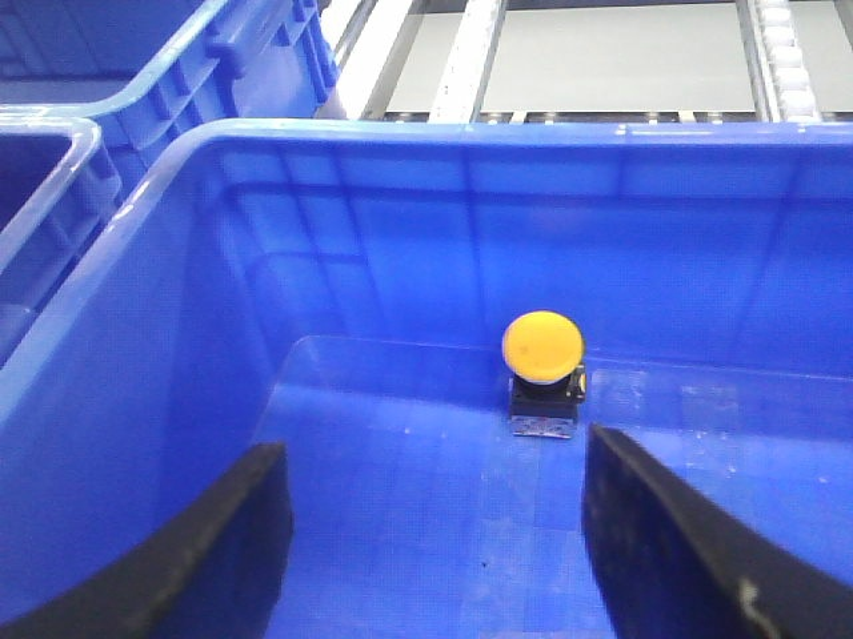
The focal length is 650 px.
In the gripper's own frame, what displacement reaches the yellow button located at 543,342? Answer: right 5.4 cm, down 5.2 cm and forward 17.9 cm
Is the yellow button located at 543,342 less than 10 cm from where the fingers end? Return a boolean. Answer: false
